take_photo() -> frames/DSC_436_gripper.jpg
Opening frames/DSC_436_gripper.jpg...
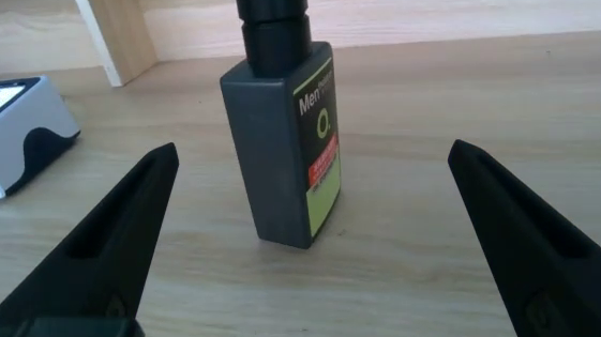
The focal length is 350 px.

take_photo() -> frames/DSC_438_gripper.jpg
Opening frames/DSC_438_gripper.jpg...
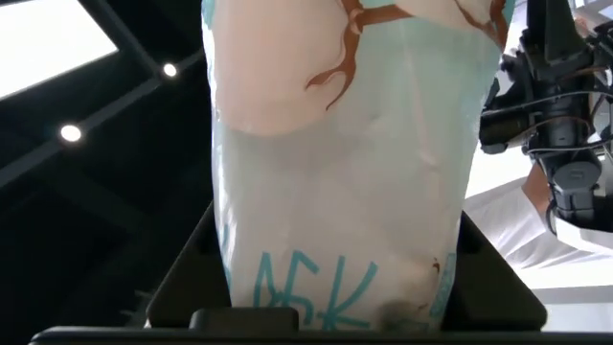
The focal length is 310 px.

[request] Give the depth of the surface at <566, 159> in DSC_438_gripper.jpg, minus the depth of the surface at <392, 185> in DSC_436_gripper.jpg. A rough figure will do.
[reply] 204mm.
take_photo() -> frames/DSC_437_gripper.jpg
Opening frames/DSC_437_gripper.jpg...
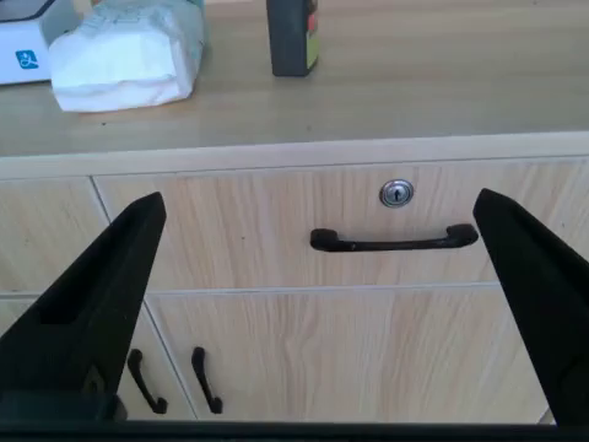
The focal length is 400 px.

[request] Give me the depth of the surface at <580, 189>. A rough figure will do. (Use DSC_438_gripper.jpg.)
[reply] 463mm.
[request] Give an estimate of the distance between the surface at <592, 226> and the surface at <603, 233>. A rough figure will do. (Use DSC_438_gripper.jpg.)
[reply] 16mm.
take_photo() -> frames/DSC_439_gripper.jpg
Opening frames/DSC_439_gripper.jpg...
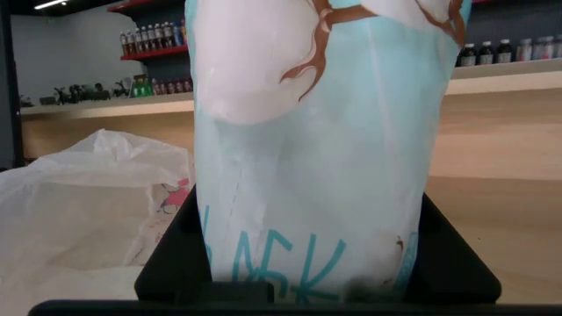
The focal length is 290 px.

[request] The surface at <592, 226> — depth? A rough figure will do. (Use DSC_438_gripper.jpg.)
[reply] 498mm.
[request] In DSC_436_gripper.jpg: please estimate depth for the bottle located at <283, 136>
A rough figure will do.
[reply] 158mm.
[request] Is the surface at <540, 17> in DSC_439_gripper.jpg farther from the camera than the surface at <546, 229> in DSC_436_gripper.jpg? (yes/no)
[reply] Yes.
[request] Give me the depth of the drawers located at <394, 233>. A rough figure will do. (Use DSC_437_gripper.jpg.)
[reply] 338mm.
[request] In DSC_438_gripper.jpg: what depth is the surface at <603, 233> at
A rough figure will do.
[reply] 492mm.
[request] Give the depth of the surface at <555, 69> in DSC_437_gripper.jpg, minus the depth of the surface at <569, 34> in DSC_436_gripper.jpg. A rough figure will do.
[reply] -58mm.
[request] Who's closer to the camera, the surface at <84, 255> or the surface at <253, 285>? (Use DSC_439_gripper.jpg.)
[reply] The surface at <253, 285>.
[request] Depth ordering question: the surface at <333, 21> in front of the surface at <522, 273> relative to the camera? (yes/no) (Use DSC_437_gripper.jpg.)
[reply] No.
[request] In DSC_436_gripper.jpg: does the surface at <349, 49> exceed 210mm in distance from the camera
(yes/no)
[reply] Yes.
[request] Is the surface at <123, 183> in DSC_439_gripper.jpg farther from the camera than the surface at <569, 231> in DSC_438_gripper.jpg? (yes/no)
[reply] No.
